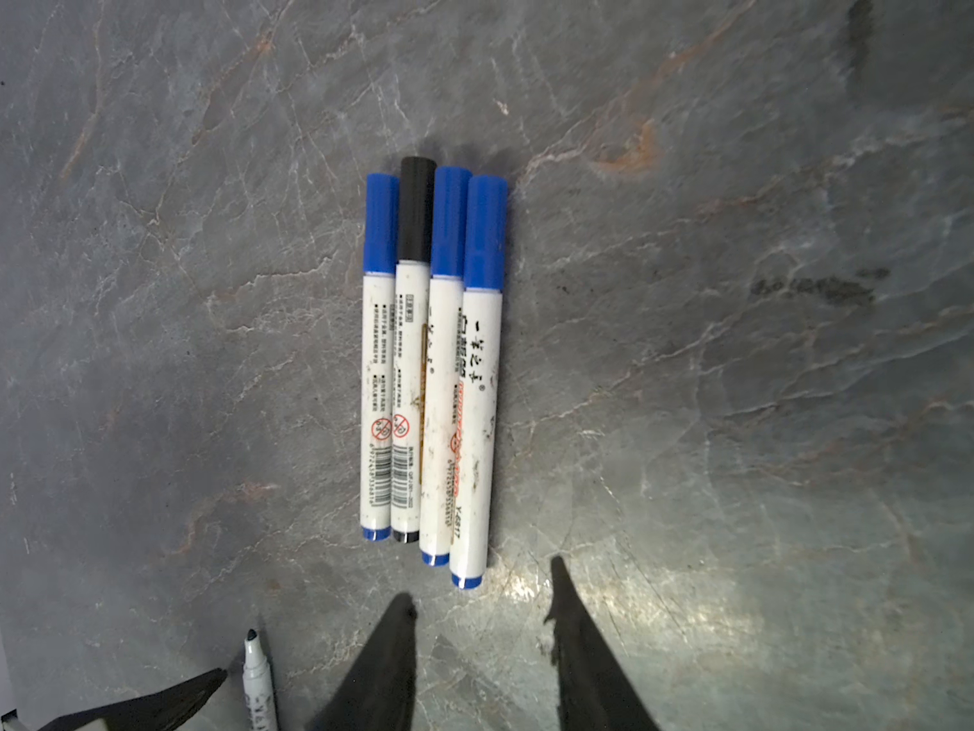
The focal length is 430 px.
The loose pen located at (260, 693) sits 9 inches from the camera.
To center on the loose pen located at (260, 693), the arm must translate left.
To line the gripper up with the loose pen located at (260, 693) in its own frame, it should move 5 inches to the left and 7 inches down.
